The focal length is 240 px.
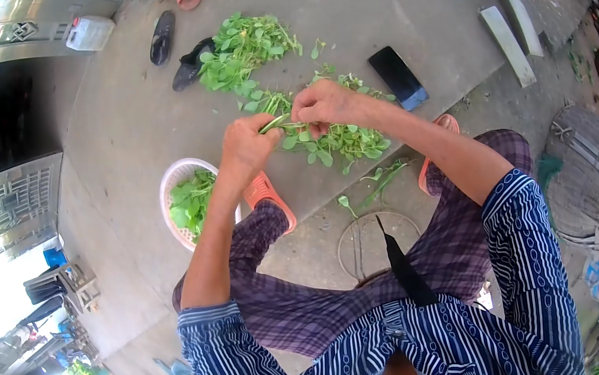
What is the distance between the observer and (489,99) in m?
0.513

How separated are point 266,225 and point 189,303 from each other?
0.337 m

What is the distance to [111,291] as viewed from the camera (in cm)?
112.4

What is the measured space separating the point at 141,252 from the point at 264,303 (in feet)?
2.975

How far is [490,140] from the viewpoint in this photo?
0.807 feet

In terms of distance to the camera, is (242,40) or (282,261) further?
(282,261)

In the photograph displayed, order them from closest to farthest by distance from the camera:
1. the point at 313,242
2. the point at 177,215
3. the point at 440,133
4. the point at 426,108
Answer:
the point at 440,133
the point at 426,108
the point at 177,215
the point at 313,242

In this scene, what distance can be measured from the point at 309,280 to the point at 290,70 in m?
0.670

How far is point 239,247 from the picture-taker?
450 mm

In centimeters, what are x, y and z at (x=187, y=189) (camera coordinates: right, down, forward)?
(-31.6, 0.3, 63.9)

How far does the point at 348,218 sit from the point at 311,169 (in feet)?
0.630

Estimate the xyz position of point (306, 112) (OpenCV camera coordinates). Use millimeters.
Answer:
(9, -94, 295)

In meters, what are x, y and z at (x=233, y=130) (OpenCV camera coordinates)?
(-0.078, -0.068, 0.278)

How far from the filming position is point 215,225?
0.262 m

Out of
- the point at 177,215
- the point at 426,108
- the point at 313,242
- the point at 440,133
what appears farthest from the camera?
the point at 313,242

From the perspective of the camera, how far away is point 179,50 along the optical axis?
664 mm

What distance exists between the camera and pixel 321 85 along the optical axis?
287 millimetres

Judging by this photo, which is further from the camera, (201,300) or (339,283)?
(339,283)

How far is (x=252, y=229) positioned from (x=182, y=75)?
1.712 feet

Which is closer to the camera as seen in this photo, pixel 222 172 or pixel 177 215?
pixel 222 172

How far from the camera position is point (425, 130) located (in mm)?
242

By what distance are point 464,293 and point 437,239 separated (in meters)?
0.125

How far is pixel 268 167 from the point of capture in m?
0.684
